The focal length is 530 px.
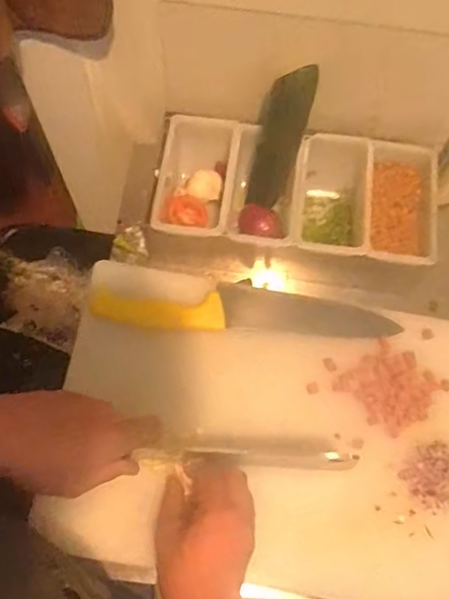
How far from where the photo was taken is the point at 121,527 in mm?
491

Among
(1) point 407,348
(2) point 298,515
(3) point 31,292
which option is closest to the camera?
(2) point 298,515

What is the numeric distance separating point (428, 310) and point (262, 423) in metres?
0.227

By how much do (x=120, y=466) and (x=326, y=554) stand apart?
0.213 m

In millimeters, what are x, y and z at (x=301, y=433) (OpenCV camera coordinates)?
(78, 135, 529)

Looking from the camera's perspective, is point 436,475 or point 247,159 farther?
point 247,159

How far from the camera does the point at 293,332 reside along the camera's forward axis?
562mm

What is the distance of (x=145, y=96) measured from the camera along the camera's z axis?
1.923 feet

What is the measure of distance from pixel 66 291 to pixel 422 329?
23.93 inches

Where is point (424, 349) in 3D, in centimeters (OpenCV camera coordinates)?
(20.9, 5.3, 55.7)

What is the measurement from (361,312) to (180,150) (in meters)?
0.263

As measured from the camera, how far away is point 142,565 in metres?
0.480

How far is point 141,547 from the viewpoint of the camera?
1.592ft

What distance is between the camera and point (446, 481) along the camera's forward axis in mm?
508

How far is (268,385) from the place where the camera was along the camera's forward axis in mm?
542

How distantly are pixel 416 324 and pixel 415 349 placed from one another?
0.091ft

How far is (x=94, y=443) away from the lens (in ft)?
1.330

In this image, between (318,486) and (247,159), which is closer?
(318,486)

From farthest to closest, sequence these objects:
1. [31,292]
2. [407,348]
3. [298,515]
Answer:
1. [31,292]
2. [407,348]
3. [298,515]

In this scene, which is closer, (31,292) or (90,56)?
(90,56)

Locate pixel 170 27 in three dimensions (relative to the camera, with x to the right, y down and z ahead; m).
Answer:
(-0.050, -0.248, 0.506)

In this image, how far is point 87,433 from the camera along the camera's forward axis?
1.334 ft

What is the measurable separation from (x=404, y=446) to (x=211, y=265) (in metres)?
0.278
